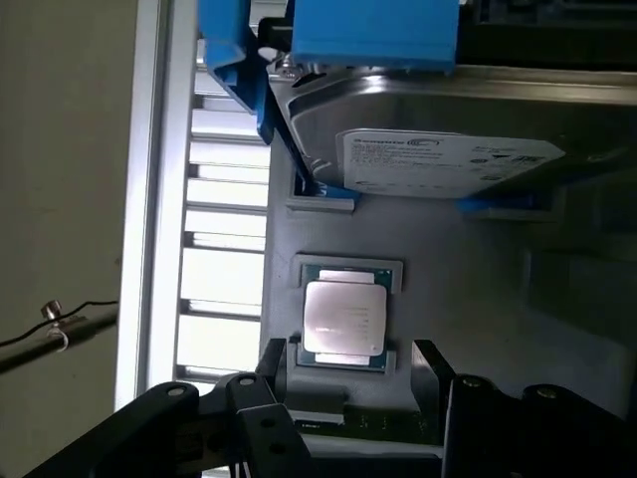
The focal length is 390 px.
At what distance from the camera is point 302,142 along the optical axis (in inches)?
4.34

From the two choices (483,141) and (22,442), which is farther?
(22,442)

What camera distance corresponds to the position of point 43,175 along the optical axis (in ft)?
3.638

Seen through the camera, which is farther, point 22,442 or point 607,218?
point 22,442

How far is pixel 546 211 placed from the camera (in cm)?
17.3

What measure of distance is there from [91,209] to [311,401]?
1.113 meters

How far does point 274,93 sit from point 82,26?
4.360 ft

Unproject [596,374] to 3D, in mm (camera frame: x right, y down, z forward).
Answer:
(149, 71, 207)

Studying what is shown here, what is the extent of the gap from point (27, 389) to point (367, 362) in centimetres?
131.3

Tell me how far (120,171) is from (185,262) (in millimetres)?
1004

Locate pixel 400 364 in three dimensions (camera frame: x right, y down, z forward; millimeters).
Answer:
(45, 67, 215)

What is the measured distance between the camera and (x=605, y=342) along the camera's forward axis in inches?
8.06

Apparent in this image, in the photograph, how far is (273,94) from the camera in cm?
8.8

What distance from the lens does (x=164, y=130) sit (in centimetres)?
22.9

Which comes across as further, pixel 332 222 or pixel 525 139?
pixel 332 222

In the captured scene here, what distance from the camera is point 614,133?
0.272 ft

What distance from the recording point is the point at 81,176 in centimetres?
110.0

